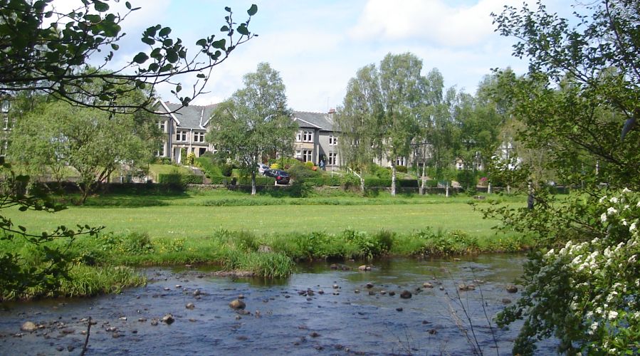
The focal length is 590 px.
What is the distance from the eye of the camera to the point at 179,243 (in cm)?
2220

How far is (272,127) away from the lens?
64.6 m

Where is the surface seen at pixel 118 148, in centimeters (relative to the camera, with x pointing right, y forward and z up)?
(-1559, 4531, 229)

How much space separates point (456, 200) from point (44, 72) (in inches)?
2384

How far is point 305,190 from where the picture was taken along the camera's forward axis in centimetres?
6303

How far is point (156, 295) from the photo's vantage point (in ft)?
52.0

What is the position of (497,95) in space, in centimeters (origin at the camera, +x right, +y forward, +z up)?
(310, 1021, 143)

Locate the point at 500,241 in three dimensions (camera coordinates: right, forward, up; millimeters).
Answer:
(8152, 26406, -2872)

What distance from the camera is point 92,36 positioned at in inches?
177

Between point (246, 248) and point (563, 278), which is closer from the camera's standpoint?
point (563, 278)

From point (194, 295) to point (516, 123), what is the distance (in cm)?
2943

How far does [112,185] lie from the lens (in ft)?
185

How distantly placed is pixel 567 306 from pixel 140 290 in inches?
507

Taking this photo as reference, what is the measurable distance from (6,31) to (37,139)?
146ft

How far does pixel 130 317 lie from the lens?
13.5 meters

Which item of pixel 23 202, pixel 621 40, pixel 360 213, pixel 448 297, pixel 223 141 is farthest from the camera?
pixel 223 141

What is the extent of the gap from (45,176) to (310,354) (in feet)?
132

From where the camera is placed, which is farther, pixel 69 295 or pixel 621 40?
pixel 69 295

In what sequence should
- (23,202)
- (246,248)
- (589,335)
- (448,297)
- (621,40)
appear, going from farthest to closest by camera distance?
1. (246,248)
2. (448,297)
3. (621,40)
4. (589,335)
5. (23,202)

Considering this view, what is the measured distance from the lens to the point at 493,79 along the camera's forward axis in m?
63.8

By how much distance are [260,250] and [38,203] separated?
17.2 m

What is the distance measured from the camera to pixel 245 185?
6525cm

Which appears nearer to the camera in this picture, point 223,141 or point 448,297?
point 448,297
